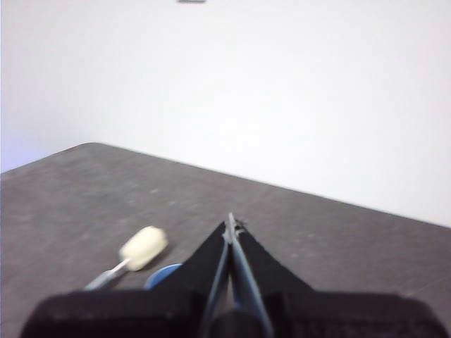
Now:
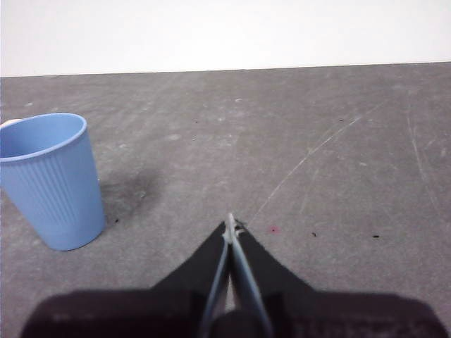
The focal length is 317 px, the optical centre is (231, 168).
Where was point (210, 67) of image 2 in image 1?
[294, 188]
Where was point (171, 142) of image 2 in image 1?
hidden
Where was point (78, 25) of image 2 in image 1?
[201, 135]
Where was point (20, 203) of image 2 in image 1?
hidden
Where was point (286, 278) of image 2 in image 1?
on the gripper
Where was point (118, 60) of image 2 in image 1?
[222, 164]
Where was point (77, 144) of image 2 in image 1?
hidden
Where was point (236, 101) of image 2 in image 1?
[310, 237]
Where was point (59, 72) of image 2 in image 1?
[176, 160]
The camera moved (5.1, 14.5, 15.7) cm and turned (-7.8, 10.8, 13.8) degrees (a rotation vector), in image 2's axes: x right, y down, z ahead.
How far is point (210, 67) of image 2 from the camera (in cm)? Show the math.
In image 1: (294, 188)
Lens distortion: small
With the camera's turn undone = (294, 188) rotated by (7.8, -10.8, -13.8) degrees = (232, 137)
Disparity in y = 137 - 67 = 70 px
Pixels from centre = 137 - 168 = -31 px
Depth = (focal length * move down - pixels from centre * move ahead) / disparity = (317 * 14.5 - (-31) * 15.7) / 70 = (4596.5 - (-486.7)) / 70 = 5083.2 / 70 = 72.6 cm
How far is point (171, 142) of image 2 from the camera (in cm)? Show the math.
In image 1: hidden, so can't triangulate
Depth ~ 45.8 cm
